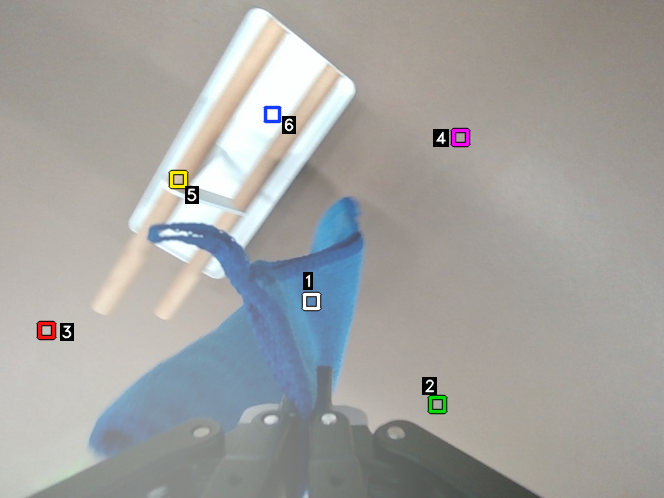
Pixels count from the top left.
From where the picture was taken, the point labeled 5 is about 261 mm away.
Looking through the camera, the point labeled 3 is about 449 mm away.
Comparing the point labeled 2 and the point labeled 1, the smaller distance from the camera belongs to the point labeled 1.
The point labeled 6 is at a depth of 363 mm.
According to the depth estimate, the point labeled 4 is 390 mm from the camera.
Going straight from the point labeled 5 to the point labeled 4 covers 266 mm.
